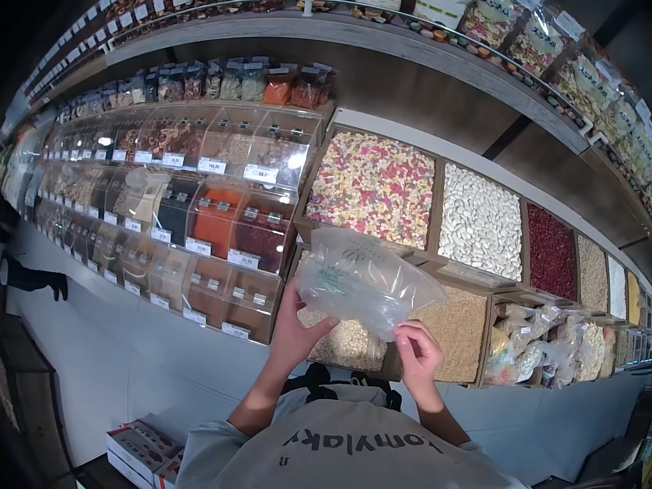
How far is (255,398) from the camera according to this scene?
35.0 centimetres

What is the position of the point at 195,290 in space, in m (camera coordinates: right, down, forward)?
(-0.462, 0.152, 0.780)

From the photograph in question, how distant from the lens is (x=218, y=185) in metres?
0.747

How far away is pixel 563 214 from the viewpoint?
1411 millimetres

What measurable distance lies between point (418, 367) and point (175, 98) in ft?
3.498

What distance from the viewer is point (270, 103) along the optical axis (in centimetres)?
67.4

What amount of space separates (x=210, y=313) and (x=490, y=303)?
0.984m

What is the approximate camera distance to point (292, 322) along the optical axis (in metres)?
0.370

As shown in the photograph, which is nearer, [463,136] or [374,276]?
[374,276]

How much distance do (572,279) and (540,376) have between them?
418mm

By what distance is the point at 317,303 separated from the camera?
0.371m

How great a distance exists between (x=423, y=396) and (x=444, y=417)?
8.6cm

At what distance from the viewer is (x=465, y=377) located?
64.3 centimetres

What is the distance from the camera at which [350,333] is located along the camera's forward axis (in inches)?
26.30

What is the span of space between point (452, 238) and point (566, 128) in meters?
0.404

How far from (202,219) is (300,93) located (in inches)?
19.77

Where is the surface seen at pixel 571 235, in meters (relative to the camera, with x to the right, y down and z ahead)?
(0.976, -0.060, 0.632)

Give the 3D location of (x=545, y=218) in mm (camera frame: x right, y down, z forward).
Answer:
(780, -110, 636)

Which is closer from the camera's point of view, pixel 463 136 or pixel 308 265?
pixel 308 265

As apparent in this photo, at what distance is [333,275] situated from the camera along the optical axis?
0.349 metres
